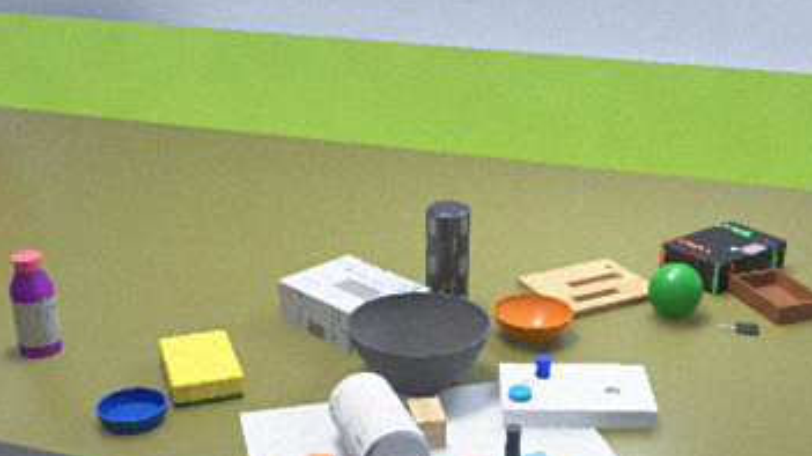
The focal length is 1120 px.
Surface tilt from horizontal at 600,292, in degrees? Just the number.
3
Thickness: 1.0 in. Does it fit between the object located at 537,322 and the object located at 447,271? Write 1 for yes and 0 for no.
1
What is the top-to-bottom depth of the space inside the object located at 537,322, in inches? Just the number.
1.2
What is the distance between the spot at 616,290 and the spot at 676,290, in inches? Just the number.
4.2
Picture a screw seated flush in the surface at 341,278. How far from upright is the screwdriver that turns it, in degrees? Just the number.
0
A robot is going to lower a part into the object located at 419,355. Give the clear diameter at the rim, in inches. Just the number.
6.0
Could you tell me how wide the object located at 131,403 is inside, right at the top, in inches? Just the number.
2.6
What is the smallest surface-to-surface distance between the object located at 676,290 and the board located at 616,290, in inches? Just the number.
0.6
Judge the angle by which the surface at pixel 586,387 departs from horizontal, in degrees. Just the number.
0
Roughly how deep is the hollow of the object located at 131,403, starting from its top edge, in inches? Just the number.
0.6
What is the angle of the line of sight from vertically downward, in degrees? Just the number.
69
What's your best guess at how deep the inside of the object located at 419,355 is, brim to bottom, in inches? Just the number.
2.6
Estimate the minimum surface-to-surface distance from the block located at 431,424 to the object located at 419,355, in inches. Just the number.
1.2
